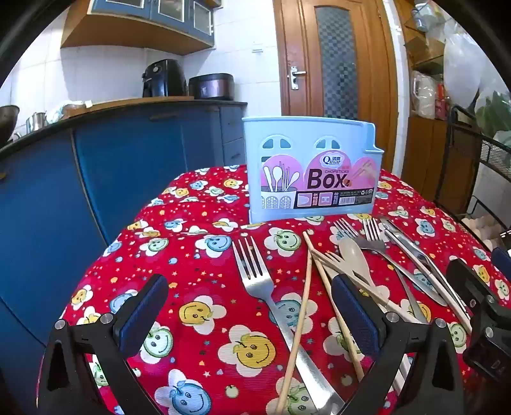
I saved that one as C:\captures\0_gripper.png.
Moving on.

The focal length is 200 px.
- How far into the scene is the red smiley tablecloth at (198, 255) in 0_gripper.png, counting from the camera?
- 19.8 cm
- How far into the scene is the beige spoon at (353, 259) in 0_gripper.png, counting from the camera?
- 17.8 cm
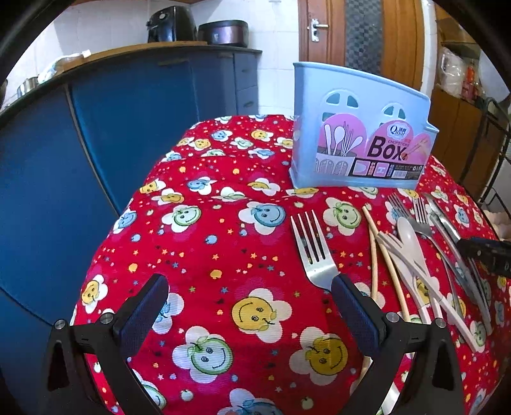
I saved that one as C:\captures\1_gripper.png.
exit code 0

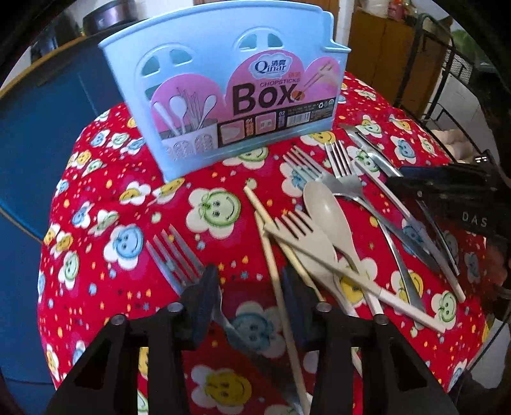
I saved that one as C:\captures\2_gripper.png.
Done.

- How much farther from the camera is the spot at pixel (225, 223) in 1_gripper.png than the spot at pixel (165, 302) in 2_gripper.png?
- 5.2 cm
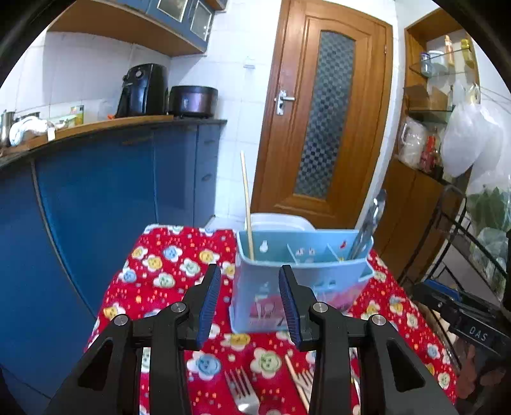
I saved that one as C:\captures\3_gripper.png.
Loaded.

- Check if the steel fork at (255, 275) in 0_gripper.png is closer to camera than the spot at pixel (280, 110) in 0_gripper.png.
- Yes
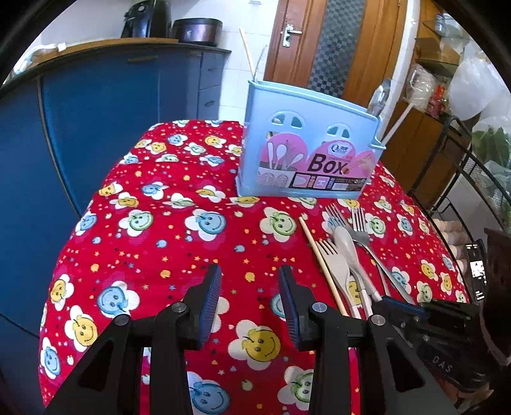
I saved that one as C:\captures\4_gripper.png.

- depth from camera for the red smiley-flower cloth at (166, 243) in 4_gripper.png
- 17.1 cm
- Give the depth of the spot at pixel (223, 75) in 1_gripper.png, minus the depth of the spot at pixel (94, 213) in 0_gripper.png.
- 33.5 cm
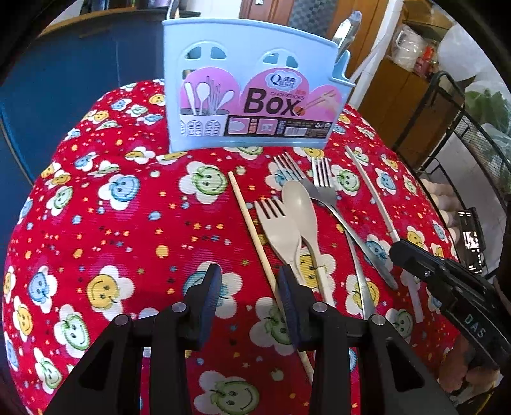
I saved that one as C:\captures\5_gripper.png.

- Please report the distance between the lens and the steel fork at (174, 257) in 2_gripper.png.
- 12.7 cm
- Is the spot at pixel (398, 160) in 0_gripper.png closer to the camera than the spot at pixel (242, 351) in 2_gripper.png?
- No
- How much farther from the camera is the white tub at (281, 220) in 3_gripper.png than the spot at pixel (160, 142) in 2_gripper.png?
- 26.4 cm
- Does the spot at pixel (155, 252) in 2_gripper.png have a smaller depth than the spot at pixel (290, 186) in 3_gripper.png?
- Yes
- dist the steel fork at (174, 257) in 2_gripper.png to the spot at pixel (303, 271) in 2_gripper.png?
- 8.5 cm
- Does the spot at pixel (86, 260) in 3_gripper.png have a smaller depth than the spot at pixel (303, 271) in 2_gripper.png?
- No
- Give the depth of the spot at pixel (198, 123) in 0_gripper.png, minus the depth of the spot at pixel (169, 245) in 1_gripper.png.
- 68.4 cm
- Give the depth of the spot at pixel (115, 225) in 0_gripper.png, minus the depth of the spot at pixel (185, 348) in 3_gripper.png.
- 42.7 cm
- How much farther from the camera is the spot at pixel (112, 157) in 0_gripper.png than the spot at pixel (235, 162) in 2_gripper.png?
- 29.1 cm
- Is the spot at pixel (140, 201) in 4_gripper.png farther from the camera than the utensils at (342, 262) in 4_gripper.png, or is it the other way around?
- The spot at pixel (140, 201) in 4_gripper.png
